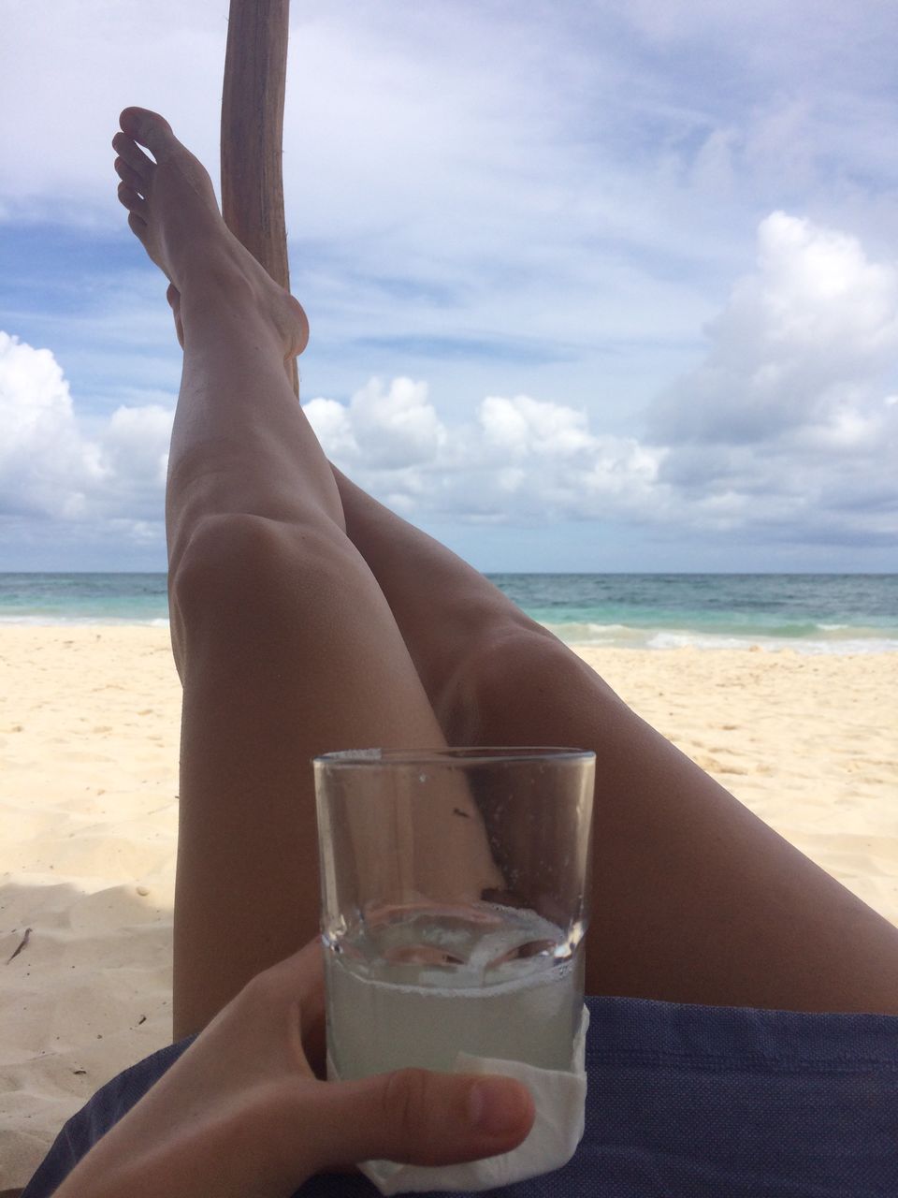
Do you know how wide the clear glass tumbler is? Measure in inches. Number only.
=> 3.3
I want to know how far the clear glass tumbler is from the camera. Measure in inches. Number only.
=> 14.4
